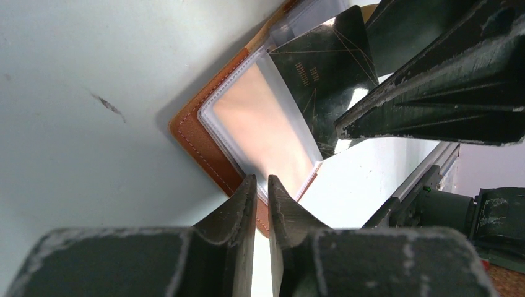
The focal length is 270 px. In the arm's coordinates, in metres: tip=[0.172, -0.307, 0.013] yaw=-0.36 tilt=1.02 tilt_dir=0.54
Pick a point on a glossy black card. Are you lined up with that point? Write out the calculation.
Glossy black card: at (323, 62)
Going straight down, the gripper lands at: (248, 178)
Offset right in the picture ~ 0.030 m
Offset up in the picture ~ 0.065 m
Picture right, in the arm's axes = (cos(yaw), sin(yaw)) = (cos(-0.36), sin(-0.36)) = (0.936, -0.352)
Picture up, in the arm's axes = (-sin(yaw), cos(yaw)) = (0.352, 0.936)
Move = offset right * picture right + offset up * picture up = 0.030 * (0.936, -0.352) + 0.065 * (0.352, 0.936) = (0.051, 0.050) m
Goal = tip + move = (0.172, -0.307) + (0.051, 0.050) = (0.223, -0.257) m
Length of the move = sqrt(0.051**2 + 0.050**2) = 0.071 m
Lined up (within 0.02 m)? 0.071 >= 0.02, so no
